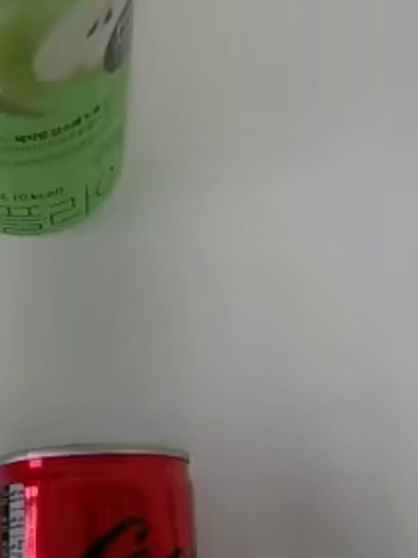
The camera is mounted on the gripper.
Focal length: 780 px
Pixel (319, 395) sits 9.7 in from the camera.
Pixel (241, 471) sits 9.2 in from the camera.
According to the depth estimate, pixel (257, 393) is 9.6 in from the camera.
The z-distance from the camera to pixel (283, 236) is 10.4 in.
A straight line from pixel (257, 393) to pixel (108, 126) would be 3.6 in long.
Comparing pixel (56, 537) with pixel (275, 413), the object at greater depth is pixel (275, 413).
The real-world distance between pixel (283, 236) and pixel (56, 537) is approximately 5.2 in.
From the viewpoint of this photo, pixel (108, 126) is 8.5 in away.
